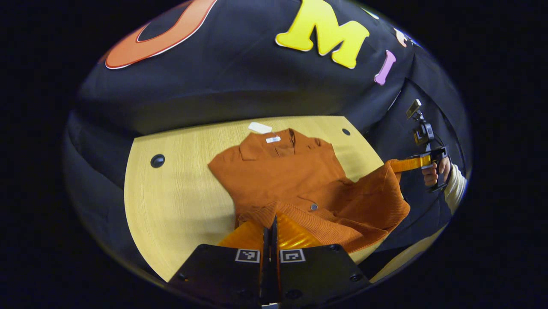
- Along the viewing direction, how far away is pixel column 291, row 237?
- ~86 millimetres
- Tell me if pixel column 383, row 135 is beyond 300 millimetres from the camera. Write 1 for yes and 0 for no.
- 1
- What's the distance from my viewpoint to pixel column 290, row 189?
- ~288 millimetres
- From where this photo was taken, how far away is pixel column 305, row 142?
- ~390 millimetres
